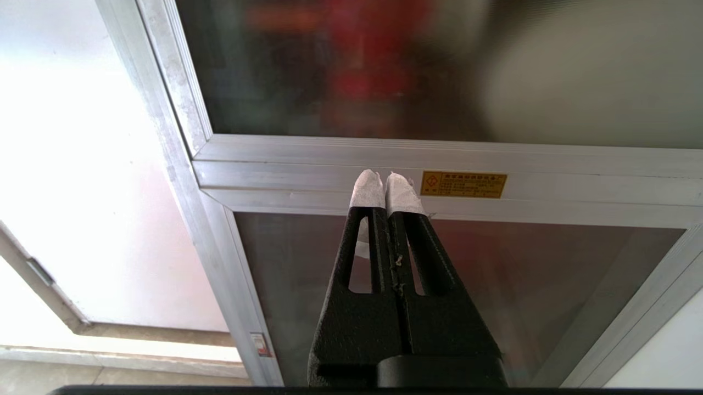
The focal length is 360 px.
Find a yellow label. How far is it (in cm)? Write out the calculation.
Position in the image: (462, 184)
Endpoints: (421, 182), (503, 186)
Span in pixels = sqrt((503 - 421)^2 + (186 - 182)^2) = 82 px
Physical span: about 9.1 cm
Depth = focal length * physical span / span in pixels = 360 * 9.1 / 82 = 40.0 cm
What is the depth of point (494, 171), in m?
0.386
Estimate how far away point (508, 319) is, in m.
0.559
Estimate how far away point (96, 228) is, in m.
0.819
